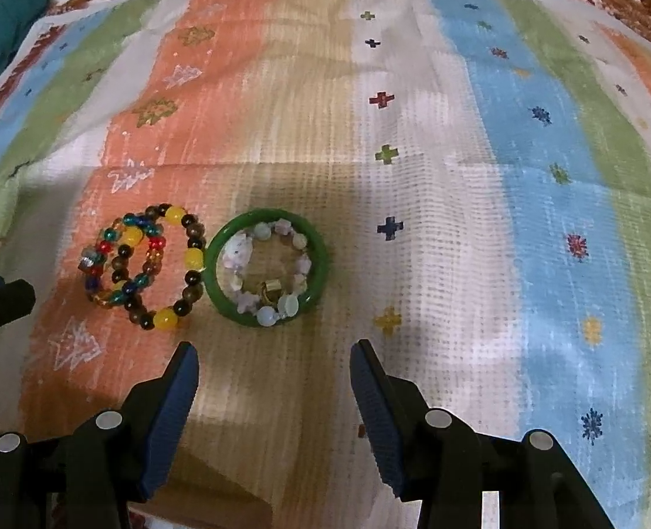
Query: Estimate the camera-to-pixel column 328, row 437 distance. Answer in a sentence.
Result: It's about 0.164 m away.
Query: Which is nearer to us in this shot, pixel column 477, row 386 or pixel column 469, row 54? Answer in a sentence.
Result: Pixel column 477, row 386 is closer.
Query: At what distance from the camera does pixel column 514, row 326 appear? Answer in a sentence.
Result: Its depth is about 0.185 m.
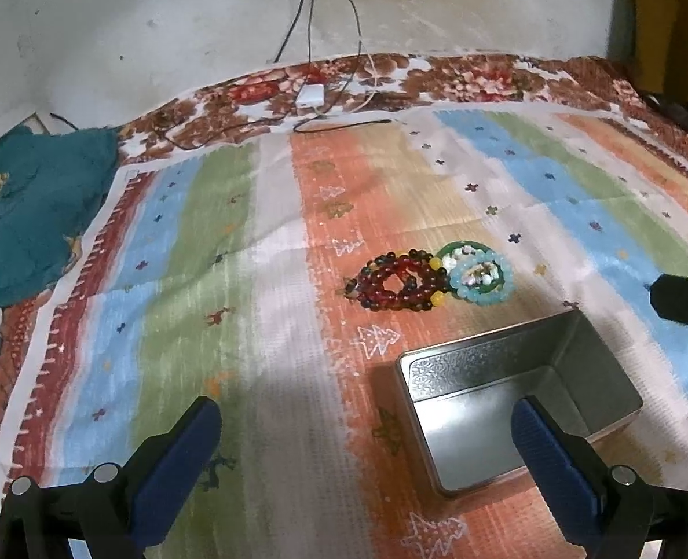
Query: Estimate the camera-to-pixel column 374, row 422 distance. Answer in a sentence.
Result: It's about 0.243 m away.
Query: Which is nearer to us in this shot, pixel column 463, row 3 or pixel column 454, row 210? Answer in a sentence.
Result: Pixel column 454, row 210 is closer.
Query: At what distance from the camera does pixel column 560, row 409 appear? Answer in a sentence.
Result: Its depth is about 0.220 m.
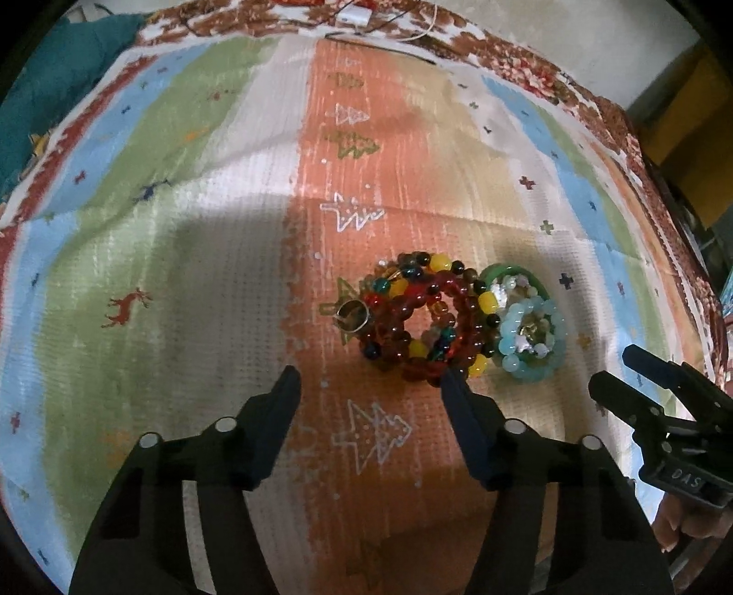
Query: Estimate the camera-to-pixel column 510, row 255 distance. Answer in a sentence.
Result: It's about 0.207 m away.
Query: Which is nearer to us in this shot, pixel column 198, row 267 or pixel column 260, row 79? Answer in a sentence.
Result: Pixel column 198, row 267 is closer.
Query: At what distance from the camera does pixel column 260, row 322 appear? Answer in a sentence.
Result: Its depth is about 0.140 m.
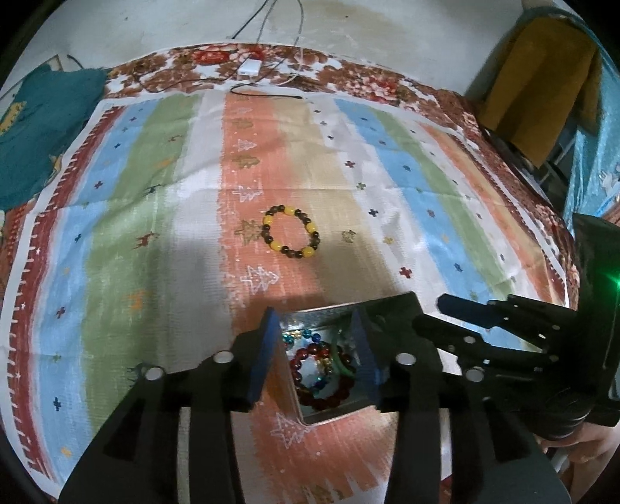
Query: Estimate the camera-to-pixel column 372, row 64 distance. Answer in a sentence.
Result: It's about 0.796 m away.
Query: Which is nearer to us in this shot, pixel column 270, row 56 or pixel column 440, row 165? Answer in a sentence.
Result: Pixel column 440, row 165 is closer.
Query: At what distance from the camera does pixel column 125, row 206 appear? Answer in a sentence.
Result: Its depth is about 0.256 m.
